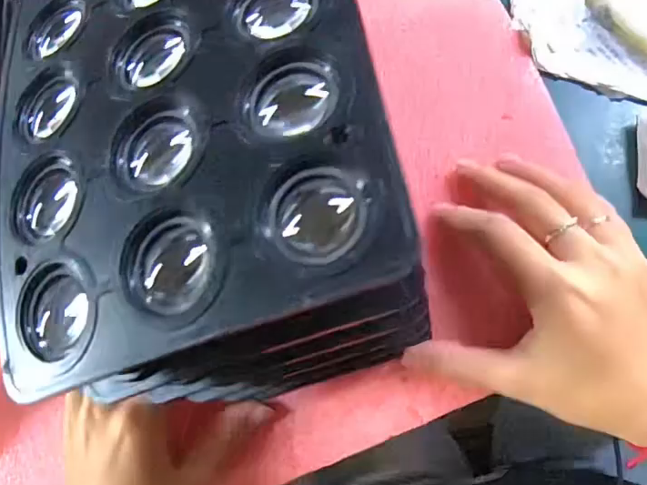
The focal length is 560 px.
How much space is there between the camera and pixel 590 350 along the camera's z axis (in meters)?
0.208

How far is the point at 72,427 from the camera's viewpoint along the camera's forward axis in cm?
23.6

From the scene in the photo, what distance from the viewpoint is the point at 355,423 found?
25.8 centimetres

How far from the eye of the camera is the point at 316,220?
0.110m

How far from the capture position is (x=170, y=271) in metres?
0.111

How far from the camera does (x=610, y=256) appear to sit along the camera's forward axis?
218 mm

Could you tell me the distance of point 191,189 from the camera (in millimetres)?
114

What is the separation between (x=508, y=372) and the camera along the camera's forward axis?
0.227 metres

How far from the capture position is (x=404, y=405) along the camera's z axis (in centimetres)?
25.6
